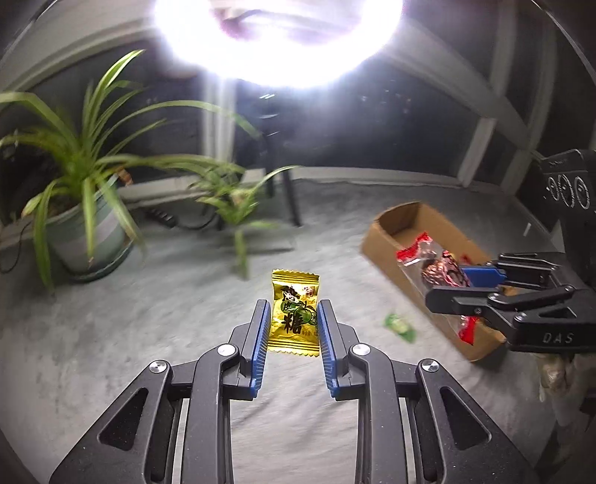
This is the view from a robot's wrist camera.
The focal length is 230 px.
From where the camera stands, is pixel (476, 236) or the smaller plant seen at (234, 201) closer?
The smaller plant seen at (234, 201).
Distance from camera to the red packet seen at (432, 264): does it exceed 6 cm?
Yep.
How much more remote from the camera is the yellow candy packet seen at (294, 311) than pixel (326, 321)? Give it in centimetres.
2.1 cm.
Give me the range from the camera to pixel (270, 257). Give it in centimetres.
31.5 cm.
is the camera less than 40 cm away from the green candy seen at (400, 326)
Yep.
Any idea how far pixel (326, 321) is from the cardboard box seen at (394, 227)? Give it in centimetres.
32.6 cm.
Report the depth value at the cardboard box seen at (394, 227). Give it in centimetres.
37.5 cm.
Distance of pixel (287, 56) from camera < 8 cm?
Nope.
